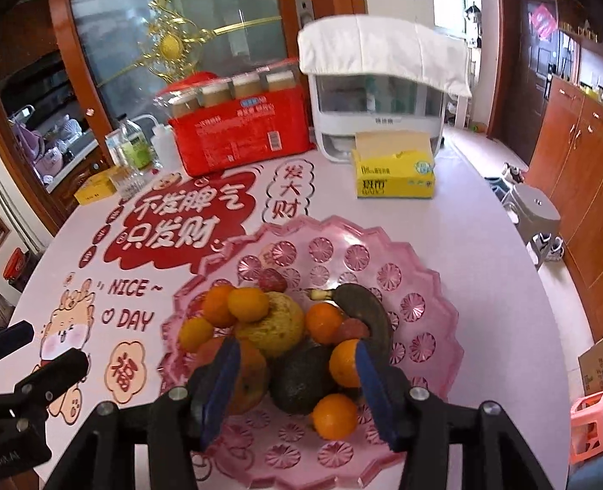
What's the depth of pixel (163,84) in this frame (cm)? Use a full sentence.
Pixel (163,84) lies at roughly 55.8 cm from the camera.

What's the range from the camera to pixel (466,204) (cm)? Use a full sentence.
From where the picture was taken, pixel (466,204) is about 39.1 cm away.

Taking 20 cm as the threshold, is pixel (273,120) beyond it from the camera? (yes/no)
yes

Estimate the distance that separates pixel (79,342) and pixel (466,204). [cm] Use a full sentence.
The distance of pixel (79,342) from pixel (466,204) is about 69.5 cm.

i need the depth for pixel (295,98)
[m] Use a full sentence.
The z-distance from the camera to pixel (295,98) is 0.471 m.

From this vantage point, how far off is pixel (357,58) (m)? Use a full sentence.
The camera is separated from pixel (357,58) by 0.327 m.

